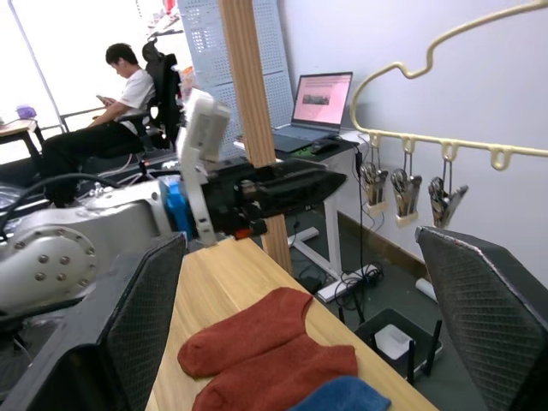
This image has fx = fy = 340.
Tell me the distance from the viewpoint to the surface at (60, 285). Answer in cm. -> 21.4
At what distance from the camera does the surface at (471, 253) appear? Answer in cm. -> 8.0
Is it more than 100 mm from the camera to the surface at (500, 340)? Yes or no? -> No
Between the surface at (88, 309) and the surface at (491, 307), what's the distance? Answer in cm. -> 8.4
